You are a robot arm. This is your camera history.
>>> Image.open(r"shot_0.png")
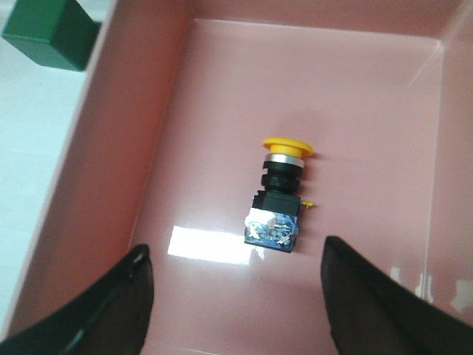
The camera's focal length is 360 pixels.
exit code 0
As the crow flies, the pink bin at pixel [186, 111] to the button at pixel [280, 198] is 4.4 in.
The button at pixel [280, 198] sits 9.3 in from the camera.
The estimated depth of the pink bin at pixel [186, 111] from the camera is 11.6 in.
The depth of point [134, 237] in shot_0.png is 10.8 in.
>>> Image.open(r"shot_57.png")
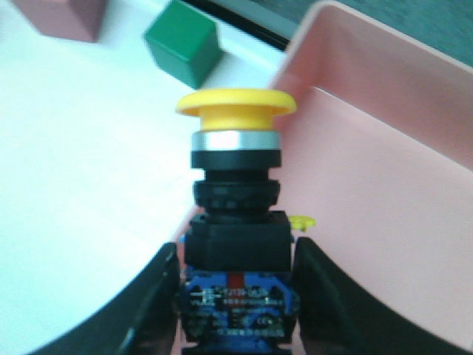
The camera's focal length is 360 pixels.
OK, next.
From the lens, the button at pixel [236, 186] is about 3.7 in away.
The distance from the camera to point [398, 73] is 11.0 in.
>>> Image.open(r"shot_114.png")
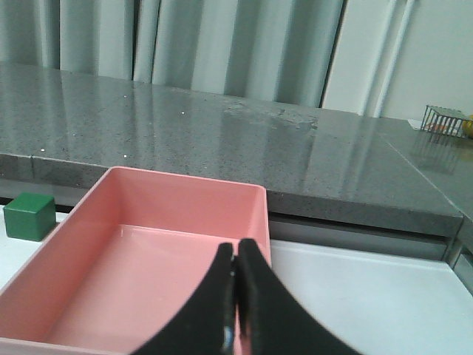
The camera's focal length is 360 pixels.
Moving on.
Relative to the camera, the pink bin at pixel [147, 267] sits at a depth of 19.9 in.
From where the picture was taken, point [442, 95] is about 44.1 in away.
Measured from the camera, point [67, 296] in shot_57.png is 11.6 in away.
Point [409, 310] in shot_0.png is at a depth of 2.9 in.
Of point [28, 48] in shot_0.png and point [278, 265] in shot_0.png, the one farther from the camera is point [28, 48] in shot_0.png.
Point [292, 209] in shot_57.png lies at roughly 12.3 in from the camera.
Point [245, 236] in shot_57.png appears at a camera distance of 3.7 in.
